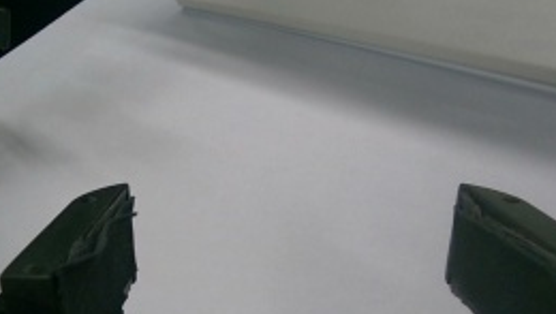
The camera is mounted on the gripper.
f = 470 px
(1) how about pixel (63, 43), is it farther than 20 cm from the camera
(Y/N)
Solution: Y.
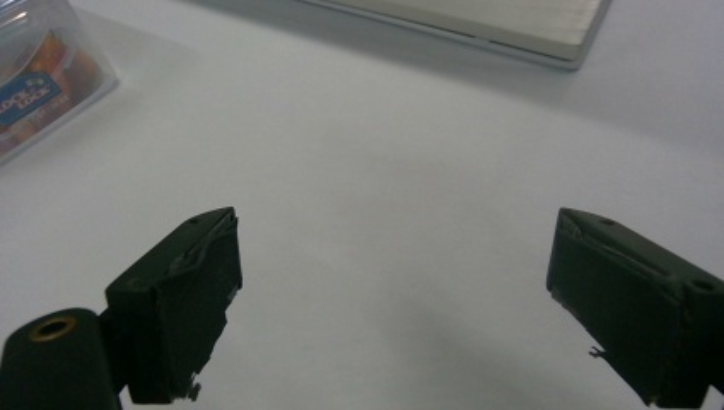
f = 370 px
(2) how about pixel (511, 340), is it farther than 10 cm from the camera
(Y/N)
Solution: Y.
